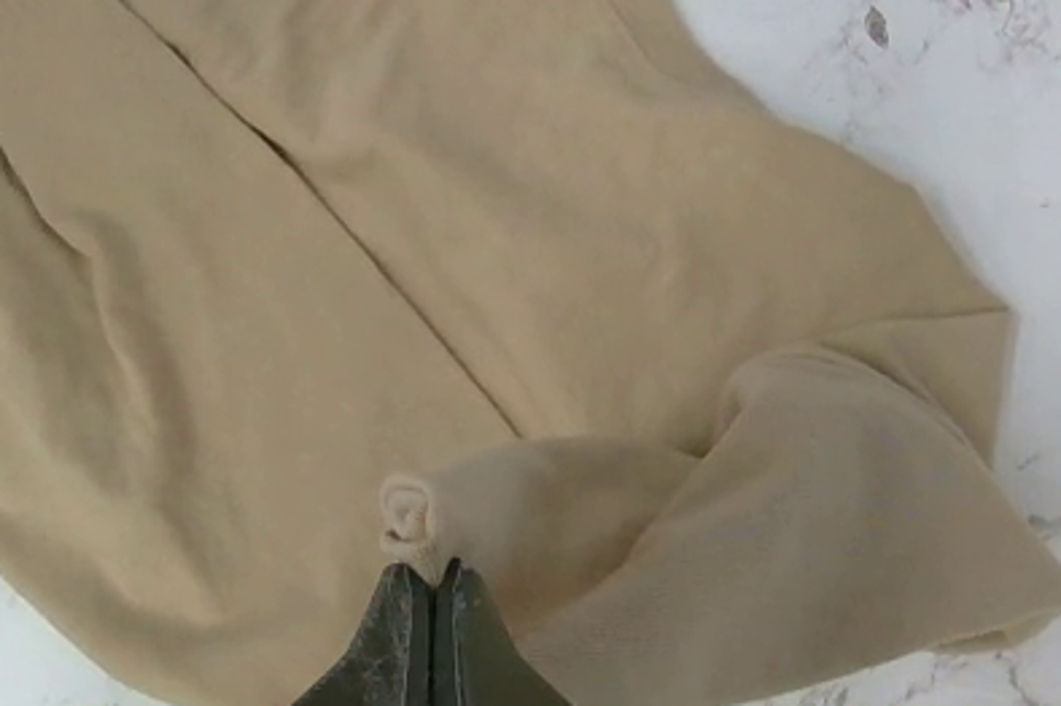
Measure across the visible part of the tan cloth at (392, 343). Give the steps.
Physical span: about 27.7 cm
Edges: (62, 630), (712, 67)
Span in pixels = sqrt((712 - 62)^2 + (630 - 67)^2) = 860 px
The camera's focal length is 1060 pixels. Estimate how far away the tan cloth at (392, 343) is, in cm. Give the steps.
Distance = focal length * physical span / span in pixels = 1060 * 27.7 / 860 = 34.1 cm
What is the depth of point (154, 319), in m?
0.366
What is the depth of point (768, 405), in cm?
28.0
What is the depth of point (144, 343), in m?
0.364
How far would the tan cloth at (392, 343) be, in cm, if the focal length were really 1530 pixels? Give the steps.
Distance = focal length * physical span / span in pixels = 1530 * 27.7 / 860 = 49.3 cm
